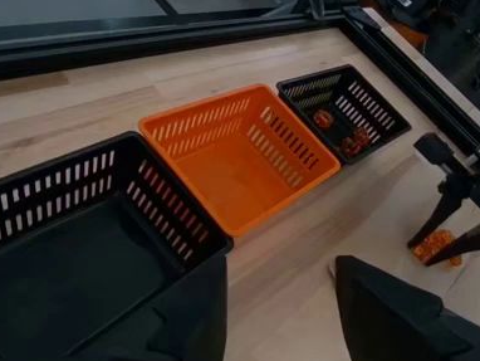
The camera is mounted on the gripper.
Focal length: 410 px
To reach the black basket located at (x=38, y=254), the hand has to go left.
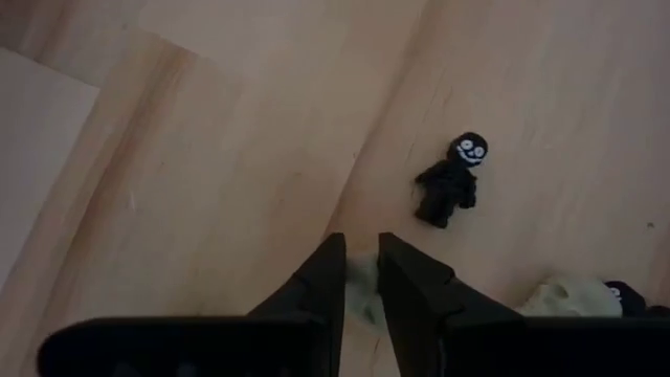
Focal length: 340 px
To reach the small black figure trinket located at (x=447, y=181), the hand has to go right.
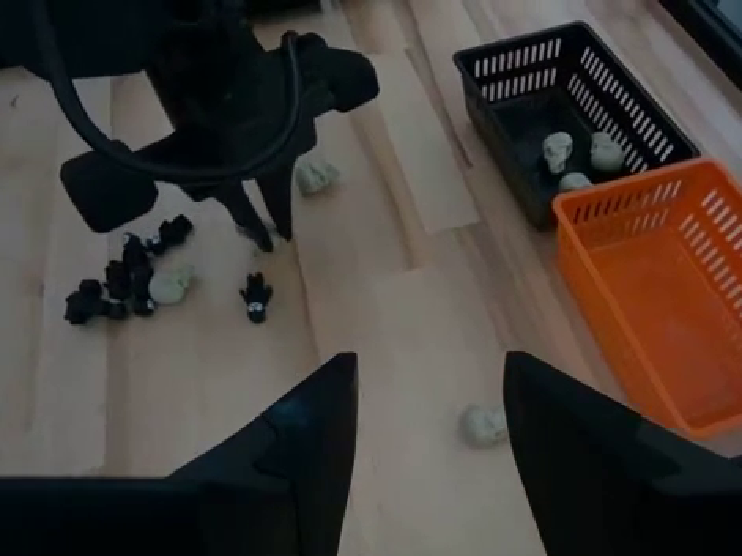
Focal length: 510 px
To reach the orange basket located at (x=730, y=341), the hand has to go right.
